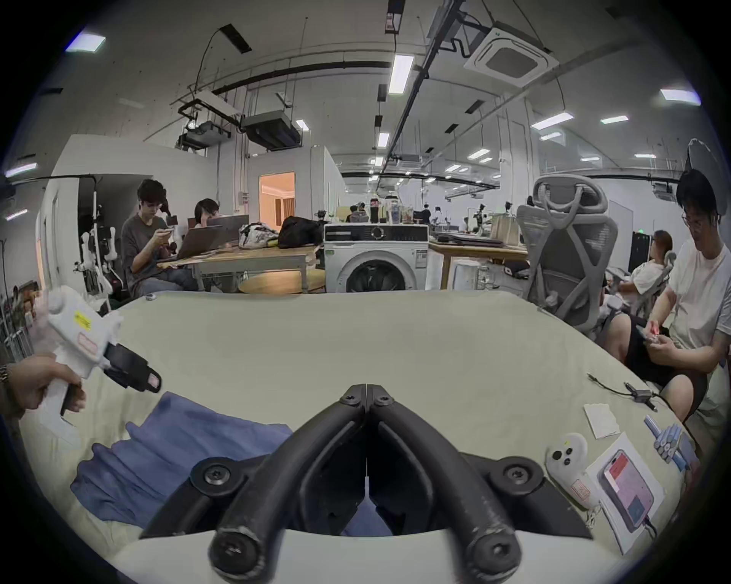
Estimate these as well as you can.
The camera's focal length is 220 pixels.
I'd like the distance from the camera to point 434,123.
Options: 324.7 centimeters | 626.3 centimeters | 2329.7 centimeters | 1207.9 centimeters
626.3 centimeters
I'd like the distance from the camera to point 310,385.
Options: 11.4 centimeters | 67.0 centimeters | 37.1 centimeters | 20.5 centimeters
37.1 centimeters
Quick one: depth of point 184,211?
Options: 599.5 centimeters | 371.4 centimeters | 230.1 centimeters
371.4 centimeters
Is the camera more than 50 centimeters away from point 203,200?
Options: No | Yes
Yes
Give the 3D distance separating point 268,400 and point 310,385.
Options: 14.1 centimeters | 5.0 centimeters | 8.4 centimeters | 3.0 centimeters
8.4 centimeters
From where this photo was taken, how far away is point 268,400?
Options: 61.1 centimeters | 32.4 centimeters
32.4 centimeters
